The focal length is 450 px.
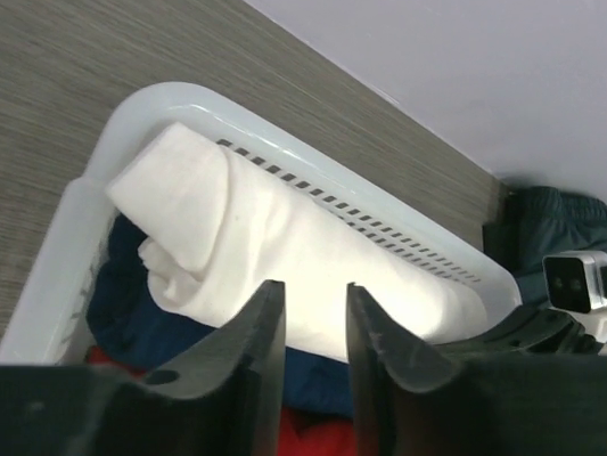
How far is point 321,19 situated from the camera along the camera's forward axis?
0.35m

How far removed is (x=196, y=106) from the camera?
0.20 meters

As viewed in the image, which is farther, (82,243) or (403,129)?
(403,129)

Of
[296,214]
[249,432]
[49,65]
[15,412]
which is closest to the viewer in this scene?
[15,412]

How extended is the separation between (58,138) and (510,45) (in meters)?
0.32

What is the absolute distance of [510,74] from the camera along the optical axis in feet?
1.18

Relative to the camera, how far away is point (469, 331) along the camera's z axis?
0.32m

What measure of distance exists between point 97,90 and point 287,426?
23.6 cm

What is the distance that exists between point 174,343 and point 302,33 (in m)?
0.27

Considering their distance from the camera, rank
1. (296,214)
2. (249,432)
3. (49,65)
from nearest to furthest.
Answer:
(249,432), (296,214), (49,65)

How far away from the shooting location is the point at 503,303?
0.36 metres

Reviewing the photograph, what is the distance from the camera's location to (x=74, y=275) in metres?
0.17

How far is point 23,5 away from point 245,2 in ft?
0.50

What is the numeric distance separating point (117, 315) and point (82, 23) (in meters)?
0.18

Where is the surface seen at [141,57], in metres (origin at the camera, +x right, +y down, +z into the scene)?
(-0.105, -0.111, 0.297)

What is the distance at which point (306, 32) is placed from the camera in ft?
1.22

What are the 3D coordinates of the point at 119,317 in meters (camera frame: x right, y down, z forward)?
(-0.094, 0.046, 0.231)

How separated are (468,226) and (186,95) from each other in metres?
0.40

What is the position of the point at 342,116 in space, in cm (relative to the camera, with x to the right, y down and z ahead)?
(3.5, -10.0, 40.3)

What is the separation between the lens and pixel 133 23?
0.29 metres

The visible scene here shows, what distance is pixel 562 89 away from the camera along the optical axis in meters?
0.36

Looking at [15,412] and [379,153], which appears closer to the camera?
[15,412]

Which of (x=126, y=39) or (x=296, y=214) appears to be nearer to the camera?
(x=296, y=214)
